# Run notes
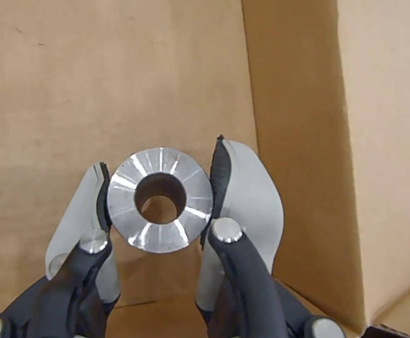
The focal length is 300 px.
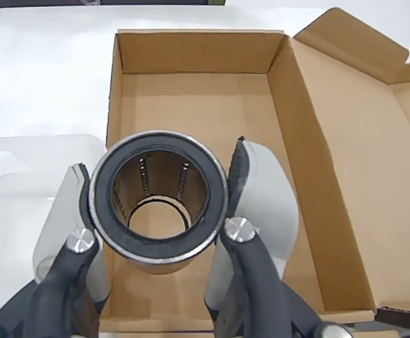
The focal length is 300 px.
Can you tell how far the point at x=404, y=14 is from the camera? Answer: 1.733 m
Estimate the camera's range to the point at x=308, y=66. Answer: 0.365 m
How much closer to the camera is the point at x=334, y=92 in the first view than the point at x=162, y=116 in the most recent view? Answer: 0.244 m
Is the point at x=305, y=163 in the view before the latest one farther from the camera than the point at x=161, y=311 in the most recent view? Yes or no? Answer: no
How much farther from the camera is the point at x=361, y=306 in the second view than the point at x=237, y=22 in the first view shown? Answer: 0.066 m
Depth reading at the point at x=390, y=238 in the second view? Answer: 0.284 m
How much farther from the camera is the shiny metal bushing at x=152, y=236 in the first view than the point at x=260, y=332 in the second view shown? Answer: 0.041 m
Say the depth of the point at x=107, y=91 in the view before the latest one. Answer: 0.161 m
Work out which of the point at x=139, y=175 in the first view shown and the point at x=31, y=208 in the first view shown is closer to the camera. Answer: the point at x=139, y=175 in the first view shown
